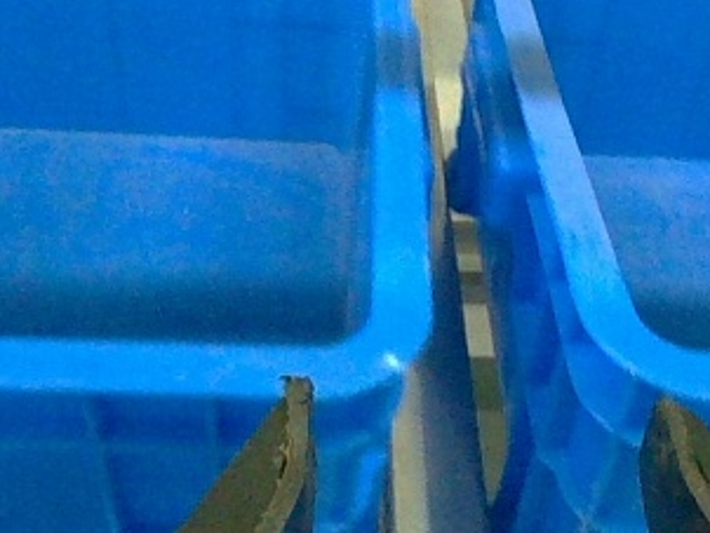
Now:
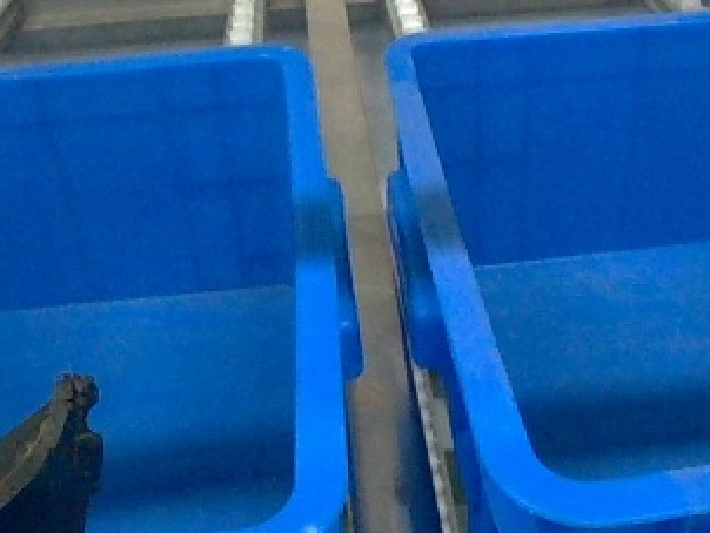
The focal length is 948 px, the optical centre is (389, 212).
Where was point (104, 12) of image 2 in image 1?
out of view
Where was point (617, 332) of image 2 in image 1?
[667, 239]
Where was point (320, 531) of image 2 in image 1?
[399, 363]
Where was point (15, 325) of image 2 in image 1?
[38, 146]
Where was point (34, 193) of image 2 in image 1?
[76, 5]
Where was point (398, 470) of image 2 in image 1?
[431, 343]
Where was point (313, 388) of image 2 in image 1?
[394, 218]
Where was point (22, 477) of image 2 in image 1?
on the gripper
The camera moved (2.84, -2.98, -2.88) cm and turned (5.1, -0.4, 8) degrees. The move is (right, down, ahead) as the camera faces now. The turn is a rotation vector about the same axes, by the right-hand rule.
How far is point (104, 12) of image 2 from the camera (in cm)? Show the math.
In image 1: out of view, so can't triangulate
Depth ≈ 108.1 cm
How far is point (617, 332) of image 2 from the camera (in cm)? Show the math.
In image 1: (667, 239)
Lens distortion: small
With the camera's turn undone = (667, 239) rotated by (-5.1, 0.4, -8) degrees = (682, 284)
Disparity in x = 682 − 617 = 65 px
Pixels from centre = 682 − 389 = 293 px
Depth = (focal length × move right − pixels from centre × move ahead) ÷ disparity = (948 × 2.84 − 293 × (-2.88)) ÷ 65 = (2692.32 − (-843.84)) ÷ 65 = 3536.16 ÷ 65 = 54.4 cm
